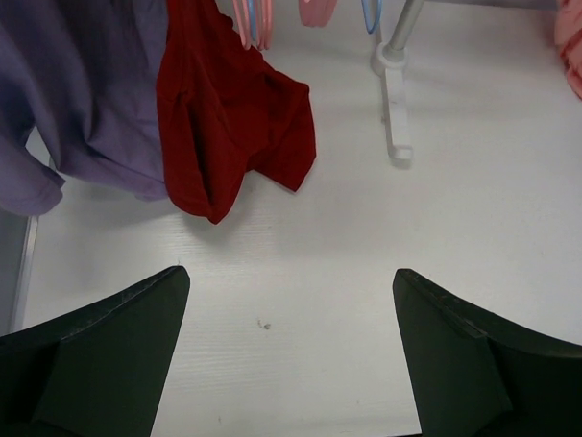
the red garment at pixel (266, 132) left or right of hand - Left
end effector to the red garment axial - 346 mm
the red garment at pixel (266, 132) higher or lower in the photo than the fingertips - Higher
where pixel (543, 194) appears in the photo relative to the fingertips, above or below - Above
